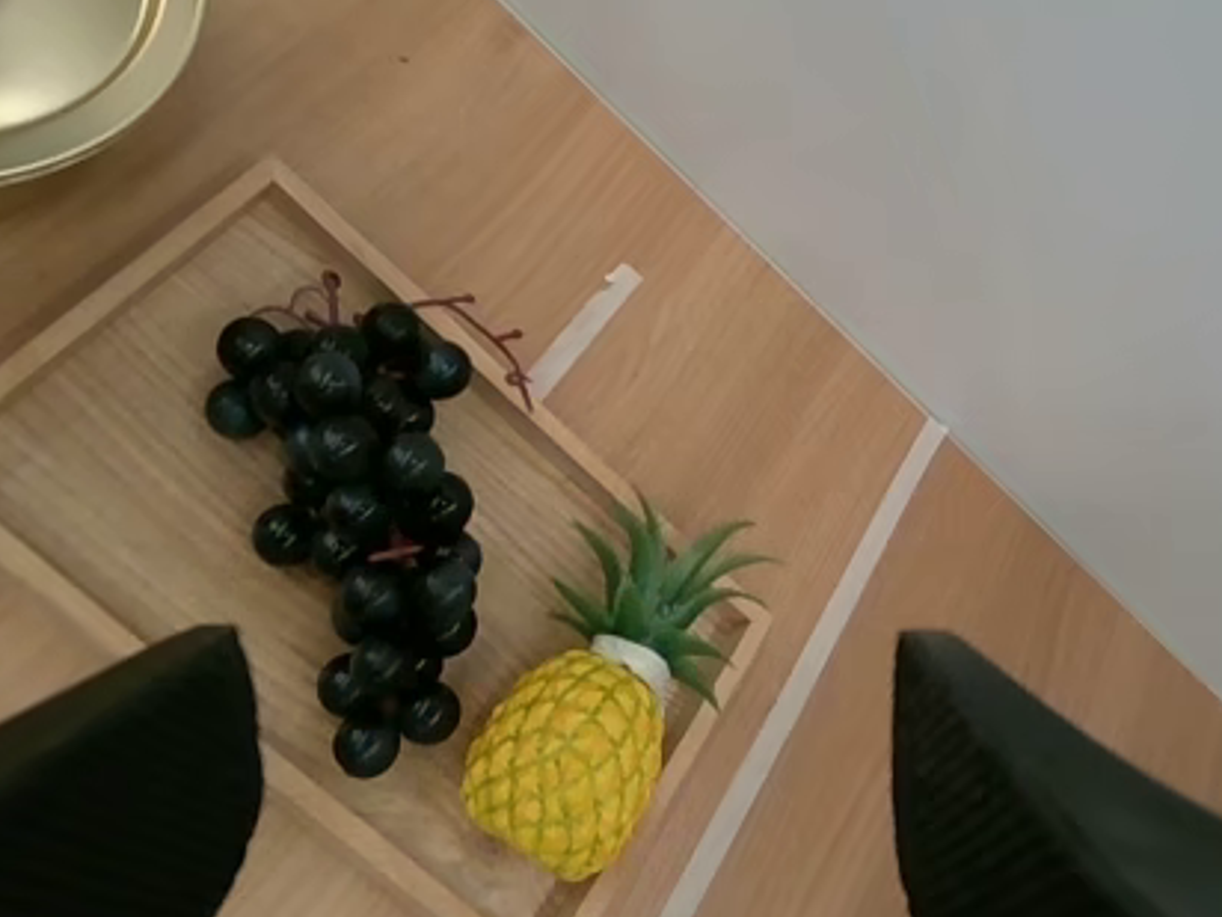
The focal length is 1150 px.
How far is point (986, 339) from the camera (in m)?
0.512
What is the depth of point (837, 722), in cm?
48.4
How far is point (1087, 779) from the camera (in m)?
0.082
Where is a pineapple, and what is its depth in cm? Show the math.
Pixel: (567, 752)
Endpoints: (528, 855), (675, 557)
Apparent size = √((675 - 528)² + (855 - 557)²) = 332 px
Real size ≈ 10.8 cm
Distance = focal length · real size / apparent size = 1150 · 10.8 / 332 = 37.4 cm
